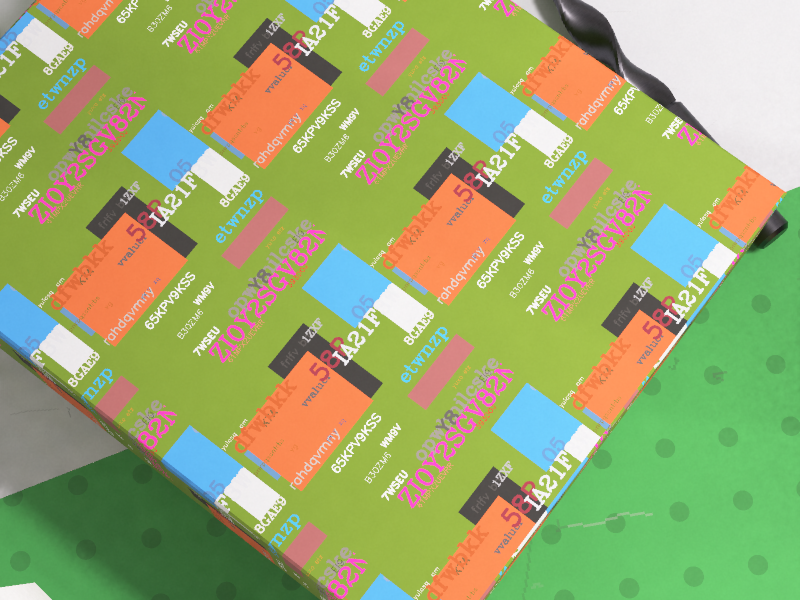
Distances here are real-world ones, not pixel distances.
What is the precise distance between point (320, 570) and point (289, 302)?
7.5 cm

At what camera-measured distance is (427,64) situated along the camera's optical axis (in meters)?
0.493

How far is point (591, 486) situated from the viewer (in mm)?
516

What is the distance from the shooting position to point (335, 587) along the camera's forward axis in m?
0.452

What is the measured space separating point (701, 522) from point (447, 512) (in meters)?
0.097

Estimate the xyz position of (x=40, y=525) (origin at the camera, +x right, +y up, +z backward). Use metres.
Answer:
(-0.109, -0.069, -0.512)

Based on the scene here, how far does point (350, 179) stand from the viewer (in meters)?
0.483

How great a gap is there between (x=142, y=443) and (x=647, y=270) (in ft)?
0.490

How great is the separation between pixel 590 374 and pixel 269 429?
90 millimetres

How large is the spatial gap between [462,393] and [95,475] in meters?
0.124

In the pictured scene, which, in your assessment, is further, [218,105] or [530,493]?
[218,105]

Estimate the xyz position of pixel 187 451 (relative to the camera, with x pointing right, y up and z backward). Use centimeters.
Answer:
(-5.8, -4.2, -46.2)

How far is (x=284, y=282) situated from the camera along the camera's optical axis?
0.475 meters

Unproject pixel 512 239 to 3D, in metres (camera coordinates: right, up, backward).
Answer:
(0.032, 0.017, -0.479)

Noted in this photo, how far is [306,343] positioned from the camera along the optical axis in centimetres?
47.0

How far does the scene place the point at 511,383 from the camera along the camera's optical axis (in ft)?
1.534

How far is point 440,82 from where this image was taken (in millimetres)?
492

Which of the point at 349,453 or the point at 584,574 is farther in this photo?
the point at 584,574

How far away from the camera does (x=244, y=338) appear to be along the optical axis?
47.0cm
